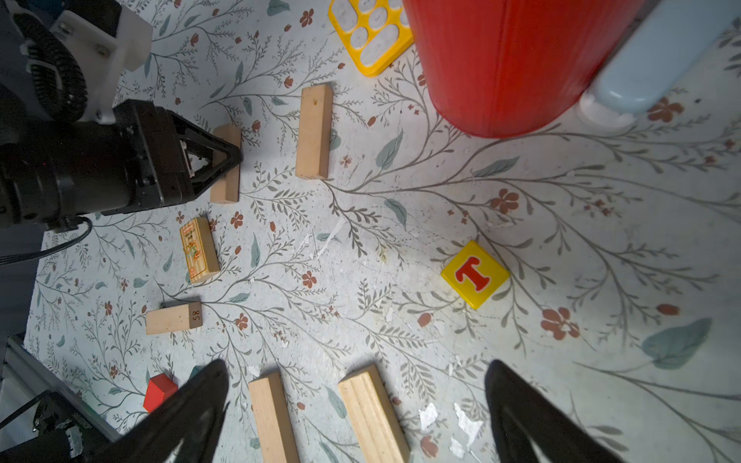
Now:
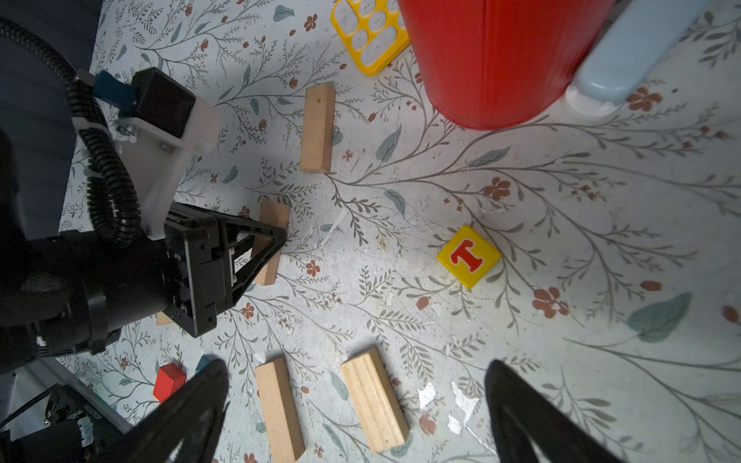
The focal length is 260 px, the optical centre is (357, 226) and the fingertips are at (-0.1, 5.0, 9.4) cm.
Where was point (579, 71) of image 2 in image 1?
[597, 78]
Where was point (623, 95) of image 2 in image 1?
[645, 106]
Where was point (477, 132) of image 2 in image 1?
[483, 140]
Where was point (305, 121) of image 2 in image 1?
[300, 123]
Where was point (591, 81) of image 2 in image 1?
[610, 90]
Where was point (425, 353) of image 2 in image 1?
[426, 372]
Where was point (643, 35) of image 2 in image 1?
[672, 39]
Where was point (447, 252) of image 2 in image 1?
[452, 269]
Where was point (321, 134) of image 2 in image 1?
[318, 138]
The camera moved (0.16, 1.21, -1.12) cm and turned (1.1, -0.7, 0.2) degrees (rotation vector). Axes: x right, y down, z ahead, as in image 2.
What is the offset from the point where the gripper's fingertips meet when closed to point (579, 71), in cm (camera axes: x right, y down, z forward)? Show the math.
In image 1: (597, 78)
Lens distortion: small
Without the rotation = (597, 78) rotated by (-1.1, 0.7, -0.2) degrees = (600, 82)
Parallax in x = 600 − 579 = 21 px
Pixels from centre = 600 − 357 = 243 px
Depth = (focal length × move right − pixels from centre × move ahead) / parallax = (260 × 0.16 − 243 × (-1.12)) / 21 = (41.6 − (-272.16)) / 21 = 313.76 / 21 = 14.9 cm
Right of the camera ≈ 12.8 cm
Down from the camera ≈ -8.3 cm
Offset = (right, down, depth) − fingertips = (12.8, -8.3, 14.9) − (-0.1, 5.0, 9.4) = (12.9, -13.3, 5.5) cm
Would the fingertips close on that exact spot? no
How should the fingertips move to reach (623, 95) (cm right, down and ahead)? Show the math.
In image 1: (645, 106)
Lens distortion: small
Without the rotation = (645, 106) rotated by (-1.1, 0.7, -0.2) degrees = (649, 109)
Parallax in x = 649 − 623 = 26 px
Pixels from centre = 649 − 357 = 292 px
Depth = (focal length × move right − pixels from centre × move ahead) / parallax = (260 × 0.16 − 292 × (-1.12)) / 26 = (41.6 − (-327.04)) / 26 = 368.64 / 26 = 14.2 cm
Right of the camera ≈ 14.6 cm
Down from the camera ≈ -6.7 cm
Offset = (right, down, depth) − fingertips = (14.6, -6.7, 14.2) − (-0.1, 5.0, 9.4) = (14.7, -11.7, 4.8) cm
Would the fingertips close on that exact spot? no
